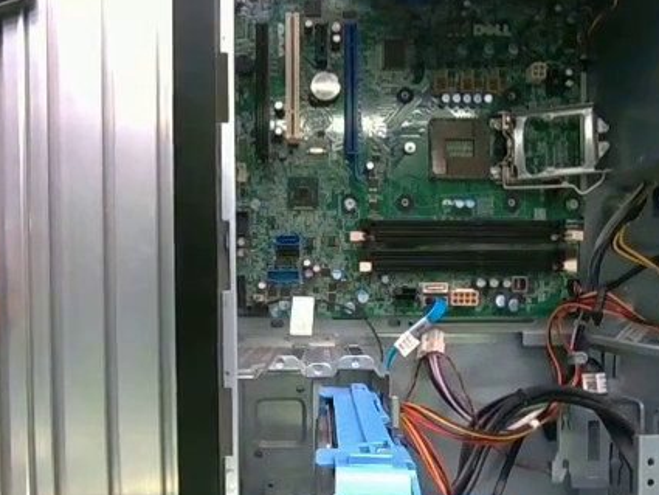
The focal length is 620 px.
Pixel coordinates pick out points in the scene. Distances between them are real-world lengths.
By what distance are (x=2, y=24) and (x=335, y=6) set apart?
243 millimetres

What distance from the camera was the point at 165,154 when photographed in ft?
1.485

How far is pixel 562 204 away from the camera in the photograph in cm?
43.6

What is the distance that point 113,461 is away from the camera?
0.441 metres

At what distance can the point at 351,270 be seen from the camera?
0.431 meters

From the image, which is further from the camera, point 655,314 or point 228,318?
point 655,314

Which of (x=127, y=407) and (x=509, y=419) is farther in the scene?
(x=127, y=407)

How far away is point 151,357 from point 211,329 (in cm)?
19.3

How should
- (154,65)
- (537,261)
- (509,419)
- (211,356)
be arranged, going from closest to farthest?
1. (211,356)
2. (509,419)
3. (537,261)
4. (154,65)

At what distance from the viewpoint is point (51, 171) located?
45.2cm

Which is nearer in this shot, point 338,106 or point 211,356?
point 211,356

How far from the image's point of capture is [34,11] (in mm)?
459

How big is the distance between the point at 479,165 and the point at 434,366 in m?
0.144

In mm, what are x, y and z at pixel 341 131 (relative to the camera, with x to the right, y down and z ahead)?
(9, -80, 437)

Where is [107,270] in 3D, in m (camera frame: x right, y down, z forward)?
(-0.162, 0.017, 0.448)

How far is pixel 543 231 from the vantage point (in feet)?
1.406

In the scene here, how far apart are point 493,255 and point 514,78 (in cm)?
12.5

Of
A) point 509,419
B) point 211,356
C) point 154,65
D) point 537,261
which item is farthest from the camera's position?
point 154,65

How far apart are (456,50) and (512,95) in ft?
0.165

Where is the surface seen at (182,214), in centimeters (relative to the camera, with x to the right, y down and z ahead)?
(-6.5, -1.4, 27.6)

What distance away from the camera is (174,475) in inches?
17.26

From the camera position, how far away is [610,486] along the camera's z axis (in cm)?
38.3

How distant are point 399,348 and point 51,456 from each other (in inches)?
10.67
